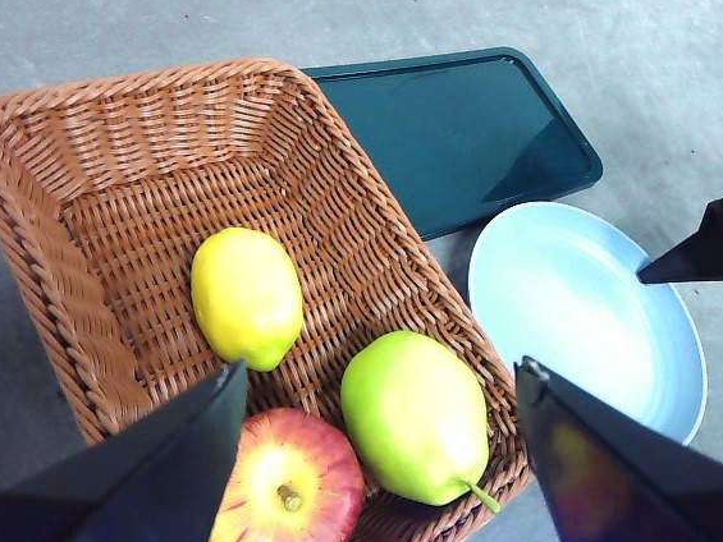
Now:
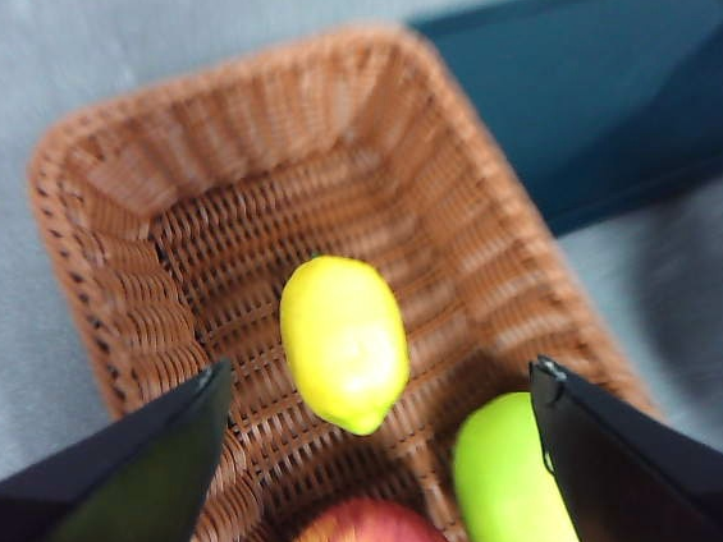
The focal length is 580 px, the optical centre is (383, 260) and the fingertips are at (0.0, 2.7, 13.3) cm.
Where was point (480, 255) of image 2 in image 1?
[357, 241]
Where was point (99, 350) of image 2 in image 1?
[37, 298]
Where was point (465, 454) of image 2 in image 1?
[353, 373]
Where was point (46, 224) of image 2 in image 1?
out of view
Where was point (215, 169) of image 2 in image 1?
[125, 164]
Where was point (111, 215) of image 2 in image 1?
[32, 189]
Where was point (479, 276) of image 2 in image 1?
[355, 262]
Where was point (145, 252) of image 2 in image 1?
[60, 227]
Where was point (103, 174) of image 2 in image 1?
[27, 152]
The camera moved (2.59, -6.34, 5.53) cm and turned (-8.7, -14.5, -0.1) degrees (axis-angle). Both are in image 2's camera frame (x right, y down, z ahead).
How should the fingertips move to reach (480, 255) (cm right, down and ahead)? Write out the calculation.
Same point in image 1: (357, 241)
Lens distortion: small
Without the rotation = (357, 241) rotated by (8.7, 14.5, 0.1) degrees = (507, 150)
Shift in y = 150 - 255 = -105 px
Pixels from centre = 150 - 260 = -110 px
Depth = (focal length * move down - pixels from centre * move ahead) / shift = (580 * (-6.34) - (-110) * 5.53) / (-105) = (-3677.2 - (-608.3)) / (-105) = -3068.9 / (-105) = 29.2 cm
Right of the camera = (x - centre x) * depth / focal length = (480 - 383) * 29.2 / 580 = 4.9 cm
Down from the camera = (y - centre y) * depth / focal length = (255 - 260) * 29.2 / 580 = -0.3 cm
Offset = (right, down, depth) - fingertips = (4.9, -0.3, 29.2) - (0.0, 2.7, 13.3) = (4.9, -3.0, 15.9) cm
Between the fingers? no
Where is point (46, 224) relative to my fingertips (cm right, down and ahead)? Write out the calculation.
Same point in image 1: out of view, so can't triangulate
Depth ≈ 24.1 cm
Right of the camera = (x - centre x) * depth / focal length = (46 - 383) * 24.1 / 580 = -14.0 cm
Down from the camera = (y - centre y) * depth / focal length = (224 - 260) * 24.1 / 580 = -1.5 cm
Offset = (right, down, depth) - fingertips = (-14.0, -1.5, 24.1) - (0.0, 2.7, 13.3) = (-14.0, -4.2, 10.8) cm
Between the fingers? no
